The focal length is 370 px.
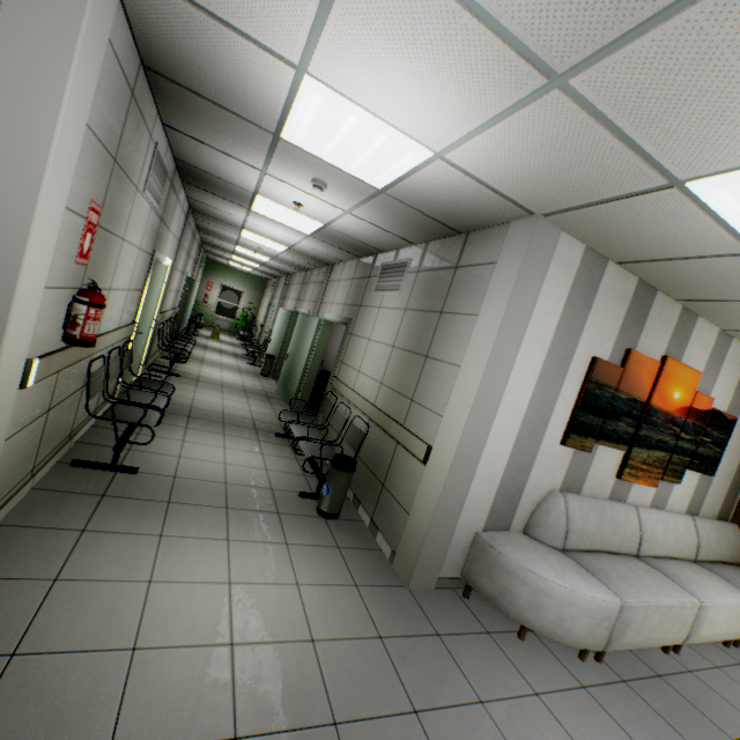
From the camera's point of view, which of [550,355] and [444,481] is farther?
[550,355]

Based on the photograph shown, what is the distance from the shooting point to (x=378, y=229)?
466cm

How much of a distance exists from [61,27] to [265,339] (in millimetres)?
12302

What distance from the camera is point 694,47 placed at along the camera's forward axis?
134cm

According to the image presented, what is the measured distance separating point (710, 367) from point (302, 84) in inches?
201

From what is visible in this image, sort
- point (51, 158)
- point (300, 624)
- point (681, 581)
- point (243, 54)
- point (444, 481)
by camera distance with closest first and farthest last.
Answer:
point (51, 158) → point (243, 54) → point (300, 624) → point (444, 481) → point (681, 581)

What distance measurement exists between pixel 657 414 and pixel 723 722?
2524 mm

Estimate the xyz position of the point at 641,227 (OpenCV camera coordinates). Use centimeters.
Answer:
(193, -102, 263)

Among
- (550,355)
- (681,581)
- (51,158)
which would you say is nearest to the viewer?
(51,158)

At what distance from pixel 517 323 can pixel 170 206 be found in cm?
499

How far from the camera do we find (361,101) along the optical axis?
226cm

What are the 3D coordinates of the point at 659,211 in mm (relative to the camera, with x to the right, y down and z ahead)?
(1858, -1020, 2373)

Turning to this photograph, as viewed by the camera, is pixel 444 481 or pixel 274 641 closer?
pixel 274 641

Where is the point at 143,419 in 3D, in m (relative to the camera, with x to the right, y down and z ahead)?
(-2.28, 0.50, 3.74)

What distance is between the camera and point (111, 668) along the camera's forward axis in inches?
71.6

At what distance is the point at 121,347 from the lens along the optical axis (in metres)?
4.78

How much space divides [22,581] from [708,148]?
14.0 feet

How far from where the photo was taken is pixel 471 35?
1579 mm

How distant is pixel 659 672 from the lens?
10.4ft

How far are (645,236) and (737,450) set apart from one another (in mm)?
4104

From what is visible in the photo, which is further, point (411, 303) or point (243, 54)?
point (411, 303)

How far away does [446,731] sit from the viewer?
205 cm

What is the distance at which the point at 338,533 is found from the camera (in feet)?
12.1
